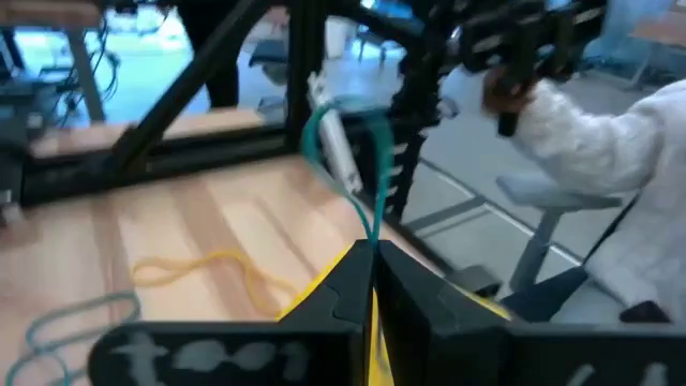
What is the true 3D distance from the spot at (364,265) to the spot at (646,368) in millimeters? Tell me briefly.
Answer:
Around 56 millimeters, point to point.
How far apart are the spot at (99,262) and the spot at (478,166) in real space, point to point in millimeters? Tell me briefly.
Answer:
Just about 2385 millimeters.
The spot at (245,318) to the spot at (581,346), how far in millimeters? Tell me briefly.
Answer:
253 millimeters or so.
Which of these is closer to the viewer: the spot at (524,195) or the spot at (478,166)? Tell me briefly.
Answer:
The nearer one is the spot at (524,195).
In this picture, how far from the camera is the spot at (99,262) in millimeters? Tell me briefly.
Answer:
Its depth is about 287 millimeters.
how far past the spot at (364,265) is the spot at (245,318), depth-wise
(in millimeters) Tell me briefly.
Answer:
My estimate is 171 millimeters.
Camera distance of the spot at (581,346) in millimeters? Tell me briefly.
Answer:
Somewhere near 36 millimeters.
